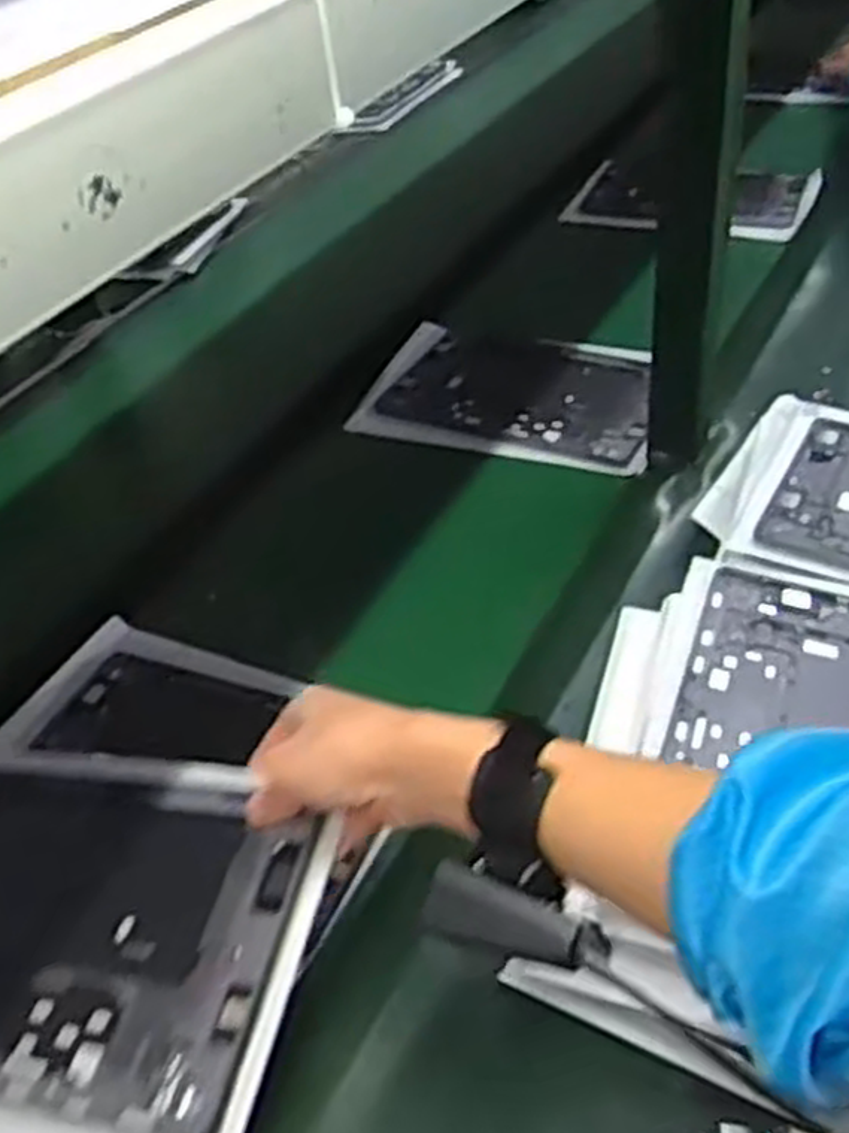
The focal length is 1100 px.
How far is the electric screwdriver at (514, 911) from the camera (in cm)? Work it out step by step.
Edge pixels: (431, 884), (609, 956)
Actual span across the line of sight ≈ 8.2 cm
Span in pixels = sqrt((609 - 431)^2 + (956 - 884)^2) = 192 px
Depth = focal length * actual span / span in pixels = 1100 * 8.2 / 192 = 47.0 cm
